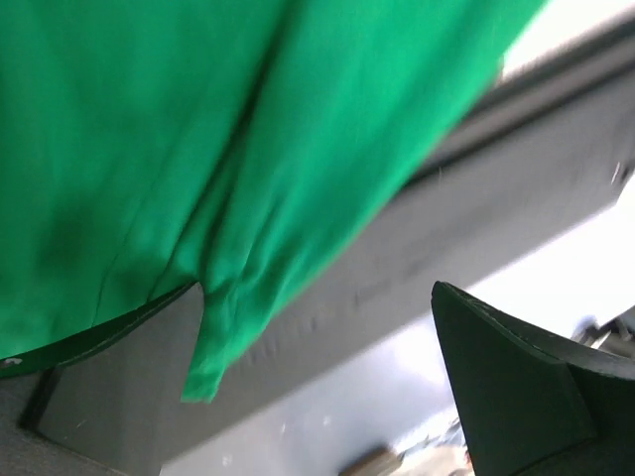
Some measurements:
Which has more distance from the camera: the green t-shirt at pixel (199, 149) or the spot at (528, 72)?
spot at (528, 72)
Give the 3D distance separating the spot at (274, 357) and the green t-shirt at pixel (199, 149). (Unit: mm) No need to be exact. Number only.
143
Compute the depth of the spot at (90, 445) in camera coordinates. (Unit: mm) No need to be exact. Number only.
78
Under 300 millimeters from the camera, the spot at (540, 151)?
yep
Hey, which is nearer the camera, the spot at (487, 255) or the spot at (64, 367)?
spot at (64, 367)
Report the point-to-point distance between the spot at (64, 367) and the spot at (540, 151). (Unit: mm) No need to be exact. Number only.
225
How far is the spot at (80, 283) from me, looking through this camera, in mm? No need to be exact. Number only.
126
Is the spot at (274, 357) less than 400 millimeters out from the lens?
yep
